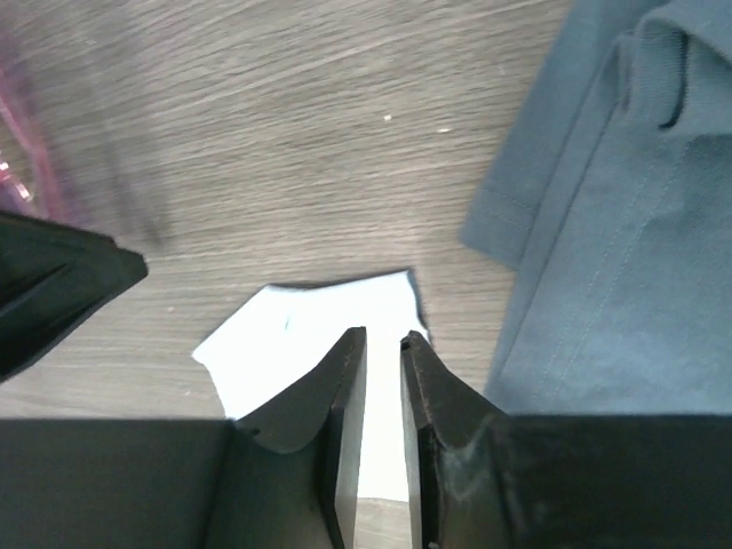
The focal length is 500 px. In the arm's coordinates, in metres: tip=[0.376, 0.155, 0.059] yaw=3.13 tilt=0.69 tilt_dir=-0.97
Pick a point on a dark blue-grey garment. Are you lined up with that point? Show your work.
Dark blue-grey garment: at (676, 206)
Going straight down, the gripper lands at: (437, 290)
Error right in the picture ≈ 0.076 m
Error up in the picture ≈ 0.040 m
Picture right, in the arm's axes = (cos(yaw), sin(yaw)) = (cos(3.13), sin(3.13)) = (-1.000, 0.012)
Picture up, in the arm's axes = (-sin(yaw), cos(yaw)) = (-0.012, -1.000)
Move = error right × picture right + error up × picture up = 0.076 × (-1.000, 0.012) + 0.040 × (-0.012, -1.000) = (-0.076, -0.039) m
Goal = tip + move = (0.376, 0.155) + (-0.076, -0.039) = (0.300, 0.116) m
Length of the move = √((-0.076)² + (-0.039)²) = 0.085 m
Lined up (within 0.02 m)? 0.085 ≥ 0.02, so no
